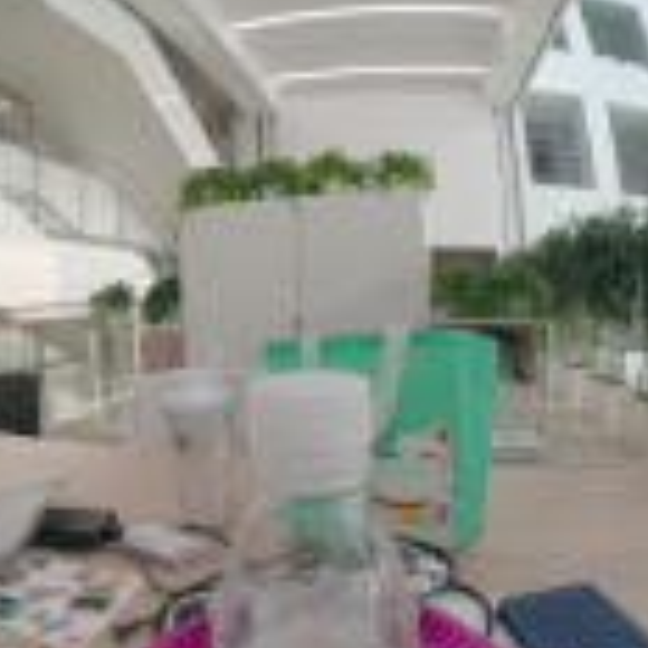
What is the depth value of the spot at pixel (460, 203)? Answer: Around 706.6 centimeters.
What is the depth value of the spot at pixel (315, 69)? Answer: Around 719.7 centimeters.
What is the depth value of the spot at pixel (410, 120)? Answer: Around 731.8 centimeters.
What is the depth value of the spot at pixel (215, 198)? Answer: Around 302.5 centimeters.
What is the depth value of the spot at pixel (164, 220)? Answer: Around 620.9 centimeters.
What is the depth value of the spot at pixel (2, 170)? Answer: Around 388.0 centimeters.
